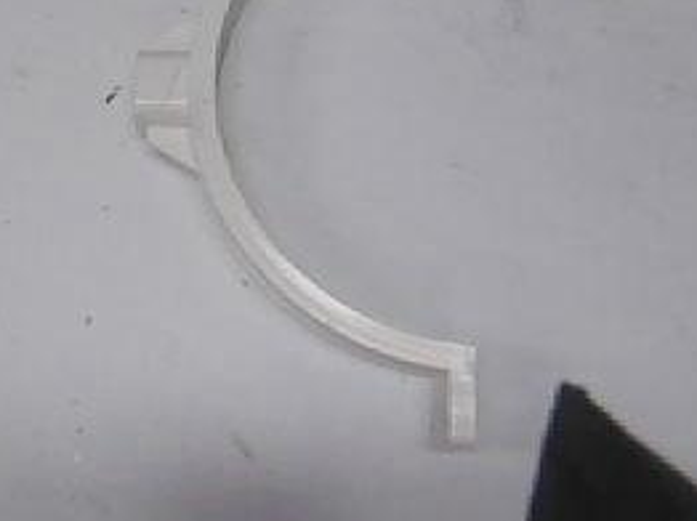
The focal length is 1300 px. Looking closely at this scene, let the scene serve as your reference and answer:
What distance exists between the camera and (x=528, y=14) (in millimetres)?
305

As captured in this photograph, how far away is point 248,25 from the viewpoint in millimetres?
300

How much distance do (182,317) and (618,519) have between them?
18.8 cm

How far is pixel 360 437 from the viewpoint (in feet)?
0.929

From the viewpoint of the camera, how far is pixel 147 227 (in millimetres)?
288

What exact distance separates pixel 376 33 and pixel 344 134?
25 millimetres

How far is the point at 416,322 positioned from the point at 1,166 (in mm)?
99

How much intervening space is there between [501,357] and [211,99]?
8.6 cm

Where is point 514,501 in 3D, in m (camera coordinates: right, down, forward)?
(0.035, 0.051, 0.284)

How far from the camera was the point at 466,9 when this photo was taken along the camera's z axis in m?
0.304

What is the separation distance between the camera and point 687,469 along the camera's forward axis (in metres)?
0.289

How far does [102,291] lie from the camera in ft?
0.931

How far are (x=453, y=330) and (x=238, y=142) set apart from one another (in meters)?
0.064

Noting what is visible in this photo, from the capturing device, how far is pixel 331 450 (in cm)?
28.2

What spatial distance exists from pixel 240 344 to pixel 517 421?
6.2 cm

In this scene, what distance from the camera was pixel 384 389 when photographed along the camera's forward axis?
0.286m

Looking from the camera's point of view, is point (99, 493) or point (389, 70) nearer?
point (99, 493)

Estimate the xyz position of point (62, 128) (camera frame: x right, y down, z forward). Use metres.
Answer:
(-0.065, -0.030, 0.290)

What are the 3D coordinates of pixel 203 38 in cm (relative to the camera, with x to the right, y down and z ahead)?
(-3.3, -5.1, 29.4)
